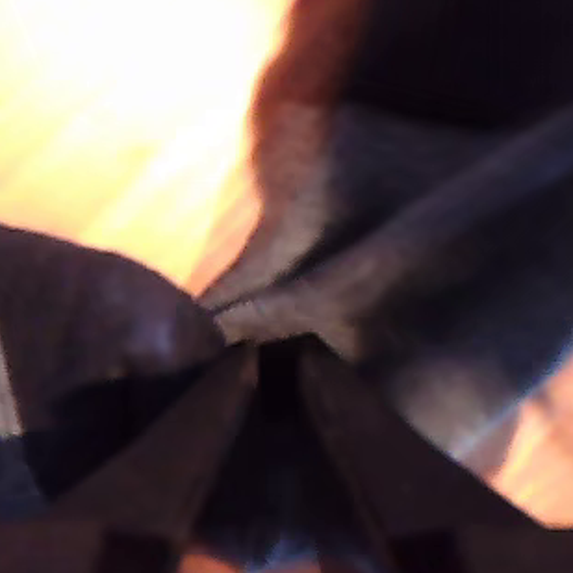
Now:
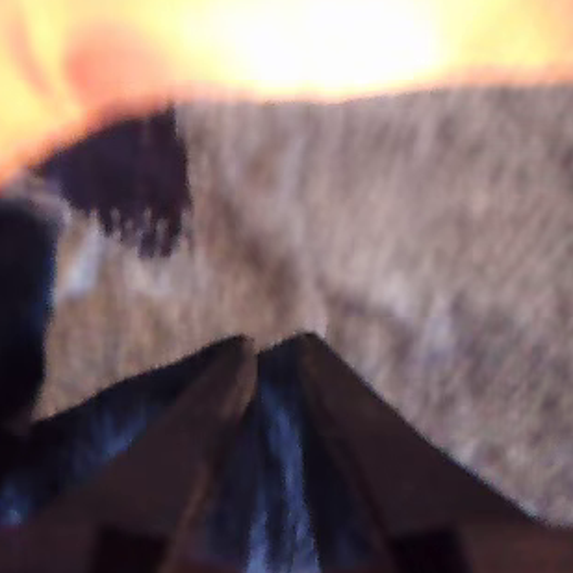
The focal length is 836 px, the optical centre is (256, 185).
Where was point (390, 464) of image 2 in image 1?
on the gripper
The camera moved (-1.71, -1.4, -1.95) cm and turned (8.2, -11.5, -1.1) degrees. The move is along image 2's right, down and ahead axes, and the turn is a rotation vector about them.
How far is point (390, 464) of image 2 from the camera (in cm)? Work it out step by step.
Match in image 1: it moves with the camera, so can't triangulate
Depth by eye ≈ 9.0 cm
